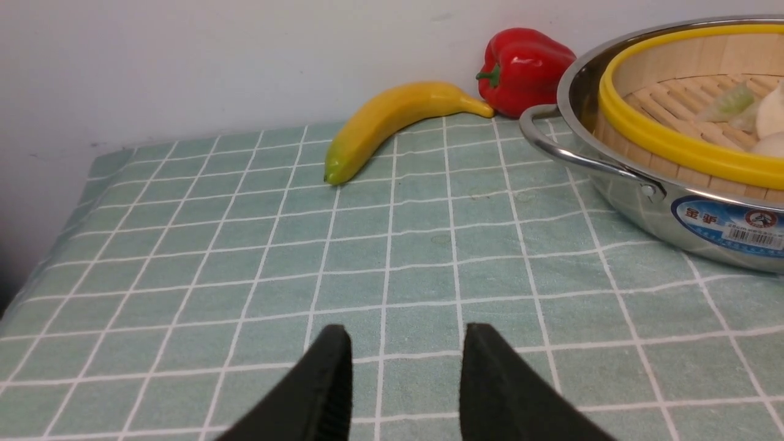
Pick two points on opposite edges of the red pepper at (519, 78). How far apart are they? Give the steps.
Physical span ≈ 7.7 cm
Endpoints: (503, 114), (540, 32)
Span in pixels = √((540 - 503)² + (114 - 32)²) = 90 px
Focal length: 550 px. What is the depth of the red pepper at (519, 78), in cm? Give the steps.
Depth = focal length · physical span / span in pixels = 550 · 7.7 / 90 = 47.1 cm
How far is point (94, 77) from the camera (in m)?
0.55
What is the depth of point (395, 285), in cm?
36.1
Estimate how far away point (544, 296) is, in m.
0.34
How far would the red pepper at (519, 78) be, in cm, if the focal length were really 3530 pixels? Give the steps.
Depth = focal length · physical span / span in pixels = 3530 · 7.7 / 90 = 302.0 cm
